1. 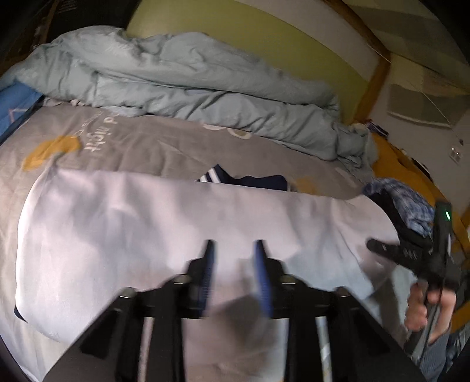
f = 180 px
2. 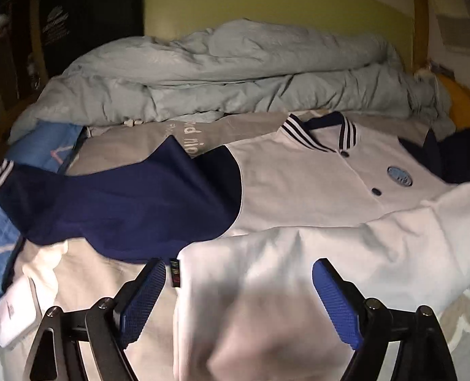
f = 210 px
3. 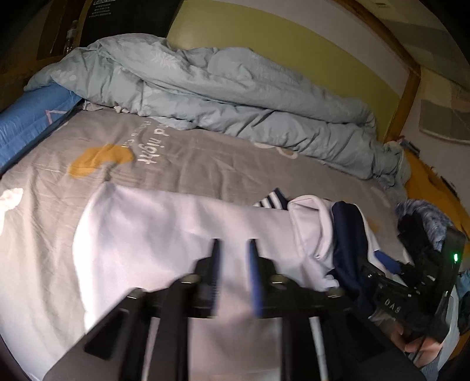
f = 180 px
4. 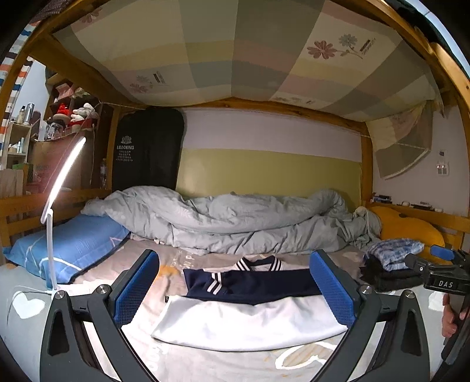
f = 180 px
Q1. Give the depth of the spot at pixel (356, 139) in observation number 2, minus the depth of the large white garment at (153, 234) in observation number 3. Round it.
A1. 10 in.

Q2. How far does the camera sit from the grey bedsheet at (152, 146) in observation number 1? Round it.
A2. 13 in.

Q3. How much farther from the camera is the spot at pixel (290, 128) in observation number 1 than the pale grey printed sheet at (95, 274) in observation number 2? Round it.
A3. 13 in.

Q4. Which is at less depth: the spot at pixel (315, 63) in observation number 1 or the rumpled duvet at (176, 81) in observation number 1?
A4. The rumpled duvet at (176, 81) in observation number 1.

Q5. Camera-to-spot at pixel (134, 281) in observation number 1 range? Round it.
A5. 4 in.

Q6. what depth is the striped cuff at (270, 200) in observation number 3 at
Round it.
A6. 11 in.

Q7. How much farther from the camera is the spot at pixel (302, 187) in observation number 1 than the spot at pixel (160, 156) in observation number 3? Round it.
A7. 2 in.

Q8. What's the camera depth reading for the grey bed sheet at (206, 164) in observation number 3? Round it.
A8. 14 in.

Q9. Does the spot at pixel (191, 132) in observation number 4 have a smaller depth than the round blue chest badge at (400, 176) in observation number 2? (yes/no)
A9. No.

